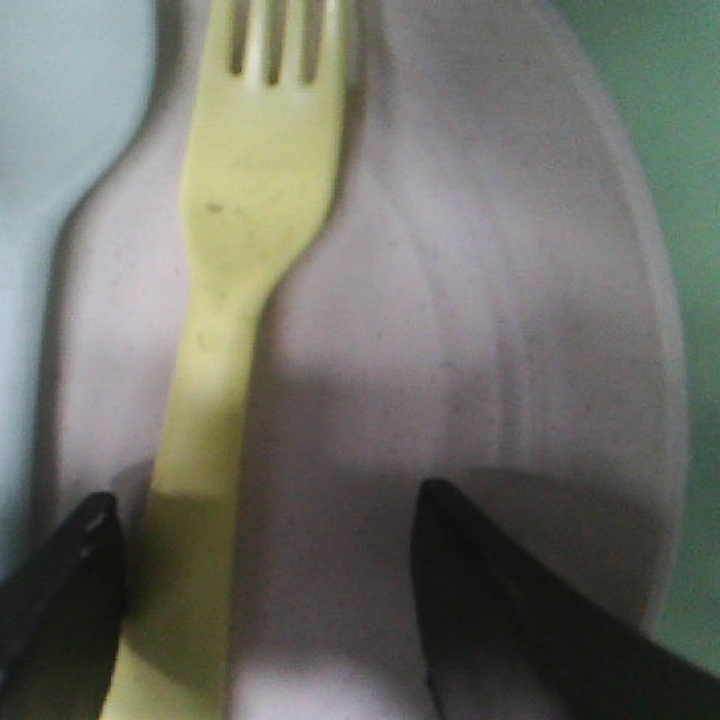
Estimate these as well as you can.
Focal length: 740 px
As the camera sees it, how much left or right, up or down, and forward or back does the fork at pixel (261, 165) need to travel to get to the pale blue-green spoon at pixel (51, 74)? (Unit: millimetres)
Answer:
Left 32 millimetres; up 14 millimetres; forward 1 millimetre
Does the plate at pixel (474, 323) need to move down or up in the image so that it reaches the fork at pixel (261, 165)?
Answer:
Up
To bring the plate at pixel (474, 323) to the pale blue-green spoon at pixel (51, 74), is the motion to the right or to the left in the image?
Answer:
Left
